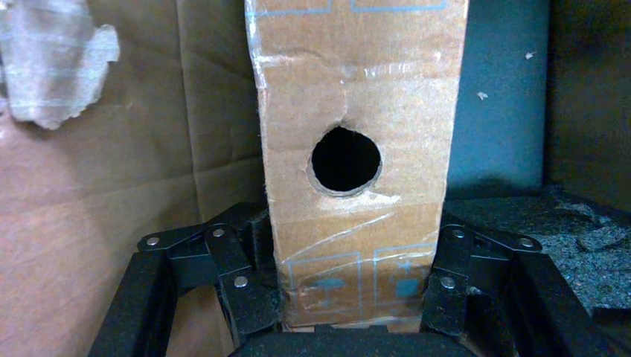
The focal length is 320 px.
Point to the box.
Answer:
(357,156)

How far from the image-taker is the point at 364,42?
8.2 centimetres
